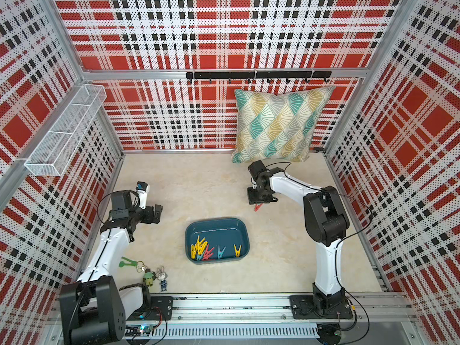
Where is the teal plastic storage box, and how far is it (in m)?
(234, 231), 0.933 m
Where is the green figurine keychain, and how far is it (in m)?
(150, 276), 0.807 m
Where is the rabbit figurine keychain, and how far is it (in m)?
(162, 276), 0.797 m
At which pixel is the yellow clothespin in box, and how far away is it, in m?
(199, 247), 0.867 m
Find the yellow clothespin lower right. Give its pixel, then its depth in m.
(237, 251), 0.866 m
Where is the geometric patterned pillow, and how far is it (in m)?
(280, 126), 0.956 m
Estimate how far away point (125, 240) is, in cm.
58.1
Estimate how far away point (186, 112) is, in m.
1.105
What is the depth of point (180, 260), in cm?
86.5
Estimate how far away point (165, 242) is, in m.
0.915
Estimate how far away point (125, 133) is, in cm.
120.4
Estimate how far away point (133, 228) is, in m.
0.650
